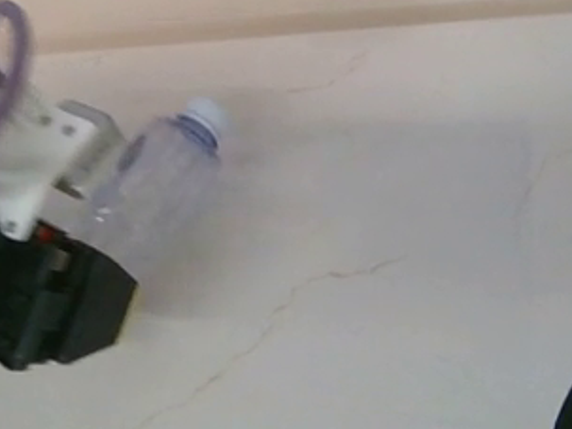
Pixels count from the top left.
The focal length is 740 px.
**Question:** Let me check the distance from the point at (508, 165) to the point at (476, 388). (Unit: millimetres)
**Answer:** ~151 millimeters

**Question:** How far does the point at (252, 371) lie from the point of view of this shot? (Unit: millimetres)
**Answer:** About 448 millimeters.

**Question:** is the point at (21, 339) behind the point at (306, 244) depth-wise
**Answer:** No.

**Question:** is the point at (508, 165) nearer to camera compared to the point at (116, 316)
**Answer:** No.

